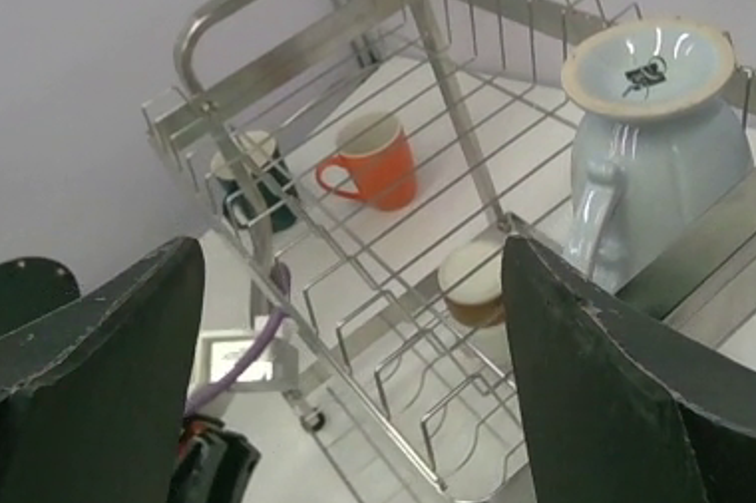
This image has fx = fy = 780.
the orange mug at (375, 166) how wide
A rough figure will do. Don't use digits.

eleven centimetres

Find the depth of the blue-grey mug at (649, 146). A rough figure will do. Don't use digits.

thirty centimetres

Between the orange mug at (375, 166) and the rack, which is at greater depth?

the orange mug

